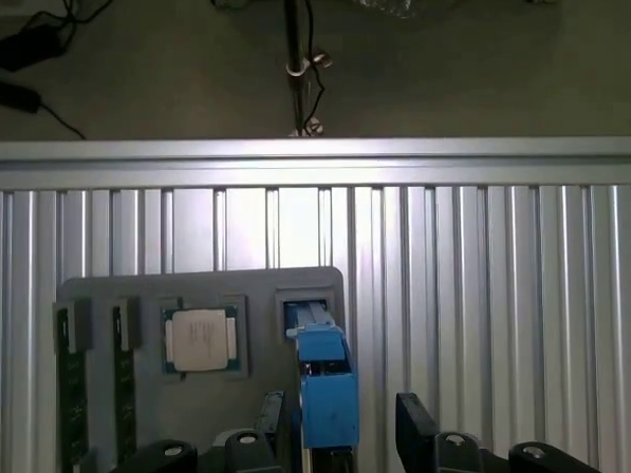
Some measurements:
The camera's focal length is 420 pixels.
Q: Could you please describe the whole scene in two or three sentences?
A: A grey tray holding a square processor chip, two narrow green circuit boards and a blue device rests on a ridged, silvery metal surface. Black gripper parts reach in from the bottom edge of the photo. Beyond the metal surface there is a plain, dim floor with a pole and some black cables.
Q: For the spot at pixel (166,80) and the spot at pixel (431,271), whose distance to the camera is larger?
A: spot at pixel (166,80)
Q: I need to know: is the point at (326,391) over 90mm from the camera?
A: yes
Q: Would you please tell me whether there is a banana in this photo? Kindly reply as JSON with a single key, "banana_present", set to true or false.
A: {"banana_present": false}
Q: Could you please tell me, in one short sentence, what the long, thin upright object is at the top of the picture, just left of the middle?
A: It is a dark metal pole with a cable running alongside it.
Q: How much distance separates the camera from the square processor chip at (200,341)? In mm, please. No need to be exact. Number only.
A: 281
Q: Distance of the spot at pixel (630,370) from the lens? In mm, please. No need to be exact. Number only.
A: 312
